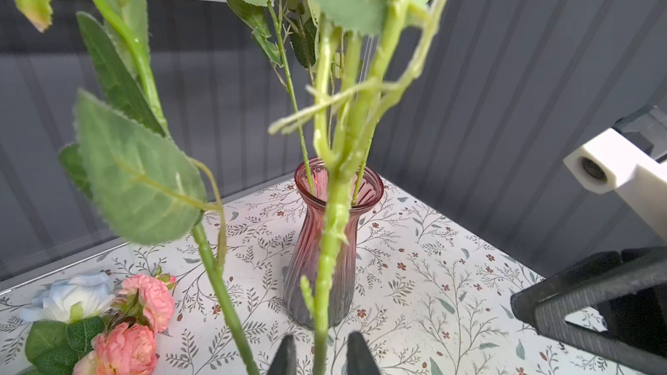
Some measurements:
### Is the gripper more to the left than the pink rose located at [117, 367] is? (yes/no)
No

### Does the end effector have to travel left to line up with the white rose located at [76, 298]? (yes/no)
Yes

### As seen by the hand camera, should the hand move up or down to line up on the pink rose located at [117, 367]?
Down

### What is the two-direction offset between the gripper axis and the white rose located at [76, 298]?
Left 29.5 cm, down 17.5 cm

